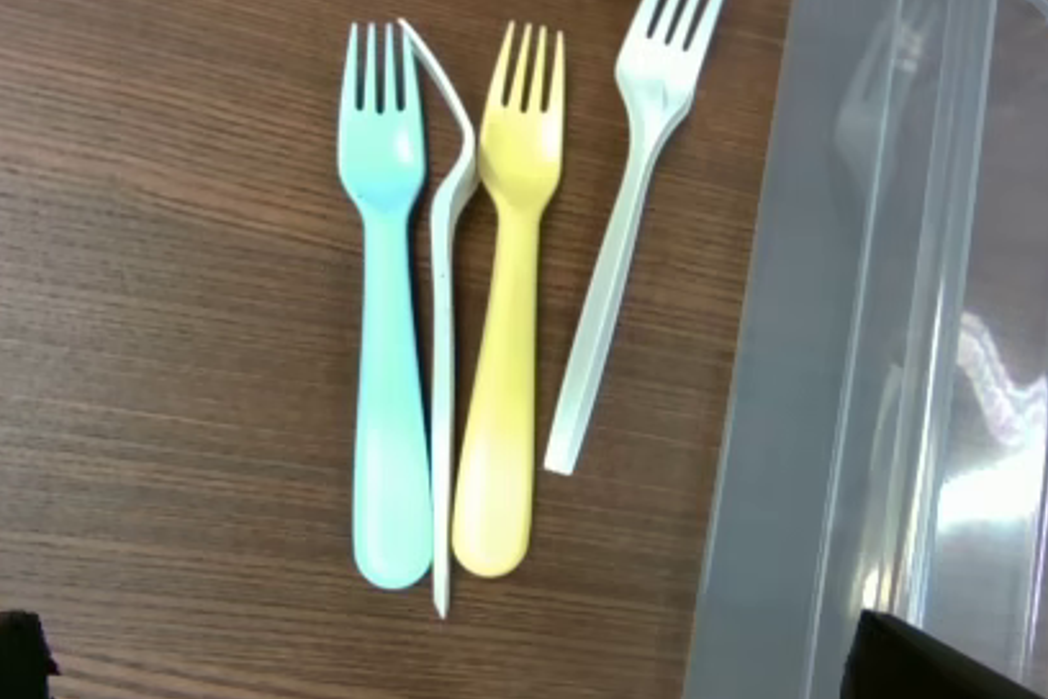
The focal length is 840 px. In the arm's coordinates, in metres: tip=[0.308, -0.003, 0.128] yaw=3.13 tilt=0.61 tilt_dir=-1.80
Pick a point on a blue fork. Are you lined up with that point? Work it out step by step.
Blue fork: at (384, 335)
Going straight down, the gripper lands at: (372, 549)
Gap right in the image ≈ 0.001 m
Gap up in the image ≈ 0.059 m
Image right, in the arm's axes = (cos(yaw), sin(yaw)) = (cos(3.13), sin(3.13)) = (-1.000, 0.012)
Image up, in the arm's axes = (-sin(yaw), cos(yaw)) = (-0.012, -1.000)
Move = gap right * image right + gap up * image up = 0.001 * (-1.000, 0.012) + 0.059 * (-0.012, -1.000) = (-0.002, -0.059) m
Goal = tip + move = (0.308, -0.003) + (-0.002, -0.059) = (0.306, -0.062) m
Distance to move = sqrt((-0.002)^2 + (-0.059)^2) = 0.059 m
Lined up (within 0.02 m)? 0.059 >= 0.02, so no
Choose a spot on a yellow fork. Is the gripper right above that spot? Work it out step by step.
Yellow fork: at (507, 304)
Going straight down, the gripper lands at: (372, 549)
Gap right in the image ≈ 0.037 m
Gap up in the image ≈ 0.069 m
Image right, in the arm's axes = (cos(yaw), sin(yaw)) = (cos(3.13), sin(3.13)) = (-1.000, 0.012)
Image up, in the arm's axes = (-sin(yaw), cos(yaw)) = (-0.012, -1.000)
Move = gap right * image right + gap up * image up = 0.037 * (-1.000, 0.012) + 0.069 * (-0.012, -1.000) = (-0.038, -0.069) m
Goal = tip + move = (0.308, -0.003) + (-0.038, -0.069) = (0.270, -0.072) m
Distance to move = sqrt((-0.038)^2 + (-0.069)^2) = 0.079 m
Lined up (within 0.02 m)? 0.079 >= 0.02, so no
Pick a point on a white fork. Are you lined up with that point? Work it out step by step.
White fork: at (633, 178)
Going straight down, the gripper lands at: (372, 549)
Gap right in the image ≈ 0.076 m
Gap up in the image ≈ 0.110 m
Image right, in the arm's axes = (cos(yaw), sin(yaw)) = (cos(3.13), sin(3.13)) = (-1.000, 0.012)
Image up, in the arm's axes = (-sin(yaw), cos(yaw)) = (-0.012, -1.000)
Move = gap right * image right + gap up * image up = 0.076 * (-1.000, 0.012) + 0.110 * (-0.012, -1.000) = (-0.077, -0.109) m
Goal = tip + move = (0.308, -0.003) + (-0.077, -0.109) = (0.231, -0.112) m
Distance to move = sqrt((-0.077)^2 + (-0.109)^2) = 0.133 m
Lined up (within 0.02 m)? 0.133 >= 0.02, so no
